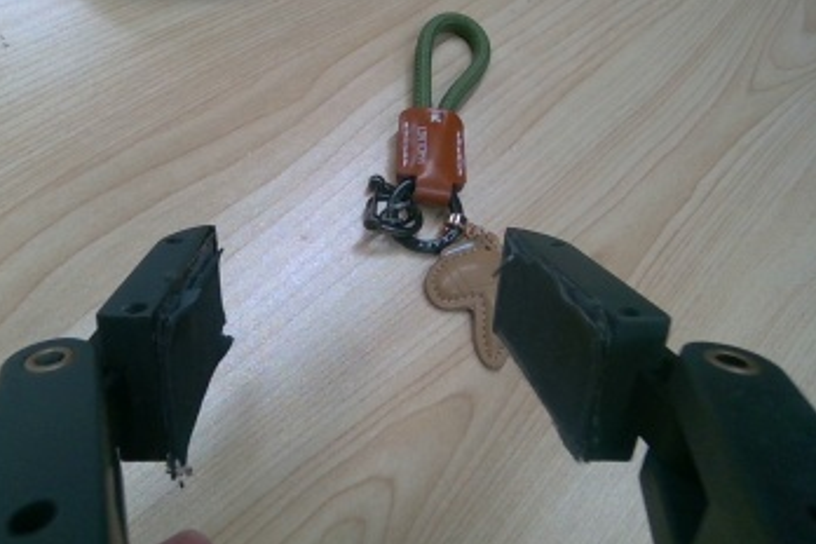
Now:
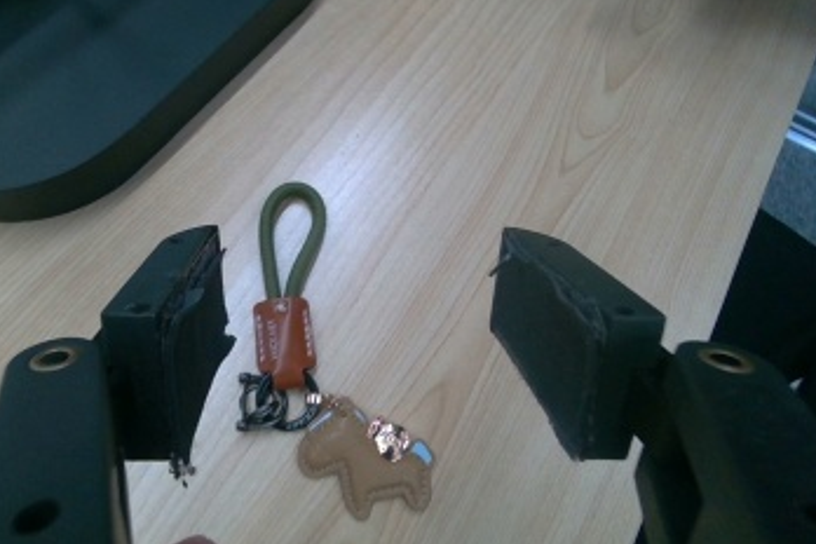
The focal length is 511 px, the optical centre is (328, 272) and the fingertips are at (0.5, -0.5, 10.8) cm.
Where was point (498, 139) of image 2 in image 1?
[681, 43]
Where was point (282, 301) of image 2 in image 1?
[437, 112]
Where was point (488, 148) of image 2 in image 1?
[670, 49]
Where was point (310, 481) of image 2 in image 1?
[435, 312]
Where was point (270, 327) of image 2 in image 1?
[421, 132]
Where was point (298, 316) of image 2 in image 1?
[452, 133]
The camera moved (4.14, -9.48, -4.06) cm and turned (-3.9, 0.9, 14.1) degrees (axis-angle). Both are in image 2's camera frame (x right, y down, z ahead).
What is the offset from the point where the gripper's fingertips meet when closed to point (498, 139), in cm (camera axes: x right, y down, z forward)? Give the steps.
In image 1: (681, 43)
Lens distortion: small
Without the rotation = (681, 43) rotated by (3.9, -0.9, -14.1) degrees = (611, -79)
Disparity in y = -79 - 139 = -218 px
Pixels from centre = -79 - 272 = -351 px
Depth = (focal length * move down - pixels from centre * move ahead) / disparity = (511 * (-9.48) - (-351) * (-4.06)) / (-218) = (-4844.28 - 1425.06) / (-218) = -6269.34 / (-218) = 28.8 cm
Right of the camera = (x - centre x) * depth / focal length = (498 - 328) * 28.8 / 511 = 9.6 cm
Down from the camera = (y - centre y) * depth / focal length = (139 - 272) * 28.8 / 511 = -7.5 cm
From the fingertips = (right, down, depth) - fingertips = (9.6, -7.5, 28.8) - (0.5, -0.5, 10.8) = (9.1, -7.0, 18.0) cm
Would closing now pinch that exact spot? no
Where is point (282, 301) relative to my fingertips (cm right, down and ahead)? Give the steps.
In image 1: (437, 112)
Lens distortion: small
Without the rotation = (437, 112) rotated by (3.9, -0.9, -14.1) degrees = (384, 52)
Disparity in y = 52 - 301 = -249 px
Pixels from centre = 52 - 272 = -220 px
Depth = (focal length * move down - pixels from centre * move ahead) / disparity = (511 * (-9.48) - (-220) * (-4.06)) / (-249) = (-4844.28 - 893.2) / (-249) = -5737.48 / (-249) = 23.0 cm
Right of the camera = (x - centre x) * depth / focal length = (282 - 328) * 23.0 / 511 = -2.1 cm
Down from the camera = (y - centre y) * depth / focal length = (301 - 272) * 23.0 / 511 = 1.3 cm
From the fingertips = (right, down, depth) - fingertips = (-2.1, 1.3, 23.0) - (0.5, -0.5, 10.8) = (-2.6, 1.8, 12.2) cm
Would closing now pinch that exact spot? no
